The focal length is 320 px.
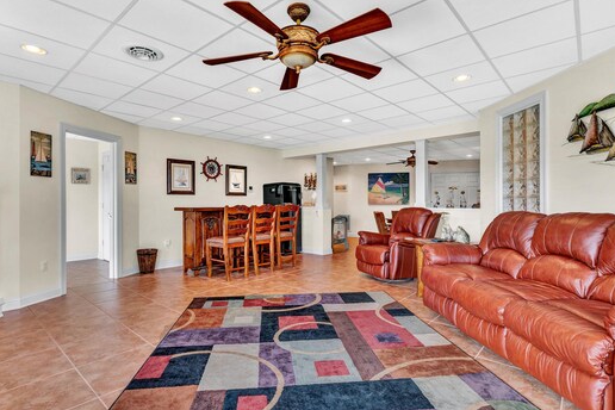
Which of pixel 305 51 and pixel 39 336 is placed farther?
pixel 39 336

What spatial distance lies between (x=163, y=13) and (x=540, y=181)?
382 cm

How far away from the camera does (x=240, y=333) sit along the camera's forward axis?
2.66 metres

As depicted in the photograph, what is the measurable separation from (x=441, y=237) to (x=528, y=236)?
6.30 feet

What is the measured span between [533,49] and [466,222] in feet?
8.64

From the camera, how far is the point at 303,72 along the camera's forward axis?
314 cm

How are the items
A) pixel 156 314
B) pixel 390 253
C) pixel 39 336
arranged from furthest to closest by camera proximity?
pixel 390 253 > pixel 156 314 > pixel 39 336

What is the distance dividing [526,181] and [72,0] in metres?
4.50

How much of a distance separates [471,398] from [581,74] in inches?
120

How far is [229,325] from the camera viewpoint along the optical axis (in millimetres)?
2830

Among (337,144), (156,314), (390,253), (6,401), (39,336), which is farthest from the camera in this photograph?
(337,144)

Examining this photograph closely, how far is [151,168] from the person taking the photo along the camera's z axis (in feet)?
17.9

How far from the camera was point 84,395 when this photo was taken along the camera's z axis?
1.81m

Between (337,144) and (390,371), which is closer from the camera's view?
(390,371)

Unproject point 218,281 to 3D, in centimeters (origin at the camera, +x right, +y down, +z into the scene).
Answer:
(-124, 108, 448)

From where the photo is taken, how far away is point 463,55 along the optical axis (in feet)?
9.26

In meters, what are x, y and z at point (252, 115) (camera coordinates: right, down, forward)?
(-0.80, -1.29, 4.64)

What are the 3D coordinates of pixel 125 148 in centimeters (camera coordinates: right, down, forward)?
(-285, -88, 502)

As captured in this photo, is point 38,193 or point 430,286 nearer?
point 430,286

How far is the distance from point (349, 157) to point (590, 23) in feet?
20.6

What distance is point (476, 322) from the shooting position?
240 centimetres

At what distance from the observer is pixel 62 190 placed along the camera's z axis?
3.98 meters

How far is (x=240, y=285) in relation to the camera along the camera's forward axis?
4.28 metres
